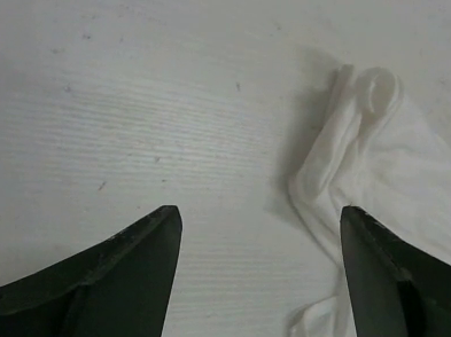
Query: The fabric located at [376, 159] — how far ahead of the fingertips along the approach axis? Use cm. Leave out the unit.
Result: 9.3
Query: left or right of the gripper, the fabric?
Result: right
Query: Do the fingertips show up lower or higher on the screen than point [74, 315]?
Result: higher
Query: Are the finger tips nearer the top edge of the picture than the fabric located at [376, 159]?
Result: no
